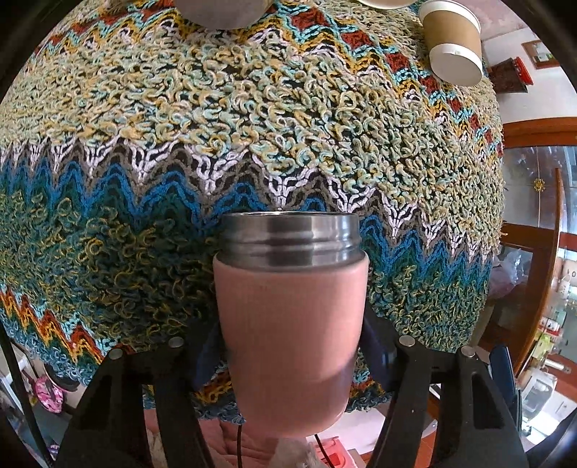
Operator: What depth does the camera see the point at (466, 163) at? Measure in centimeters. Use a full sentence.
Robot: The point at (466, 163) is at a depth of 11.4 centimeters.
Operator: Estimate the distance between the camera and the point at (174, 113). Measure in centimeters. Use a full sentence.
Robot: The z-distance from the camera to the point at (174, 113) is 7.4 centimeters.
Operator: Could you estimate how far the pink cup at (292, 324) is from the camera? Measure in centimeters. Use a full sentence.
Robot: The camera sees the pink cup at (292, 324) at a depth of 6.6 centimeters.
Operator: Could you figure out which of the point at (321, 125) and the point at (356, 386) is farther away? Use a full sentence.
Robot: Out of the point at (321, 125) and the point at (356, 386), the one further from the camera is the point at (356, 386).
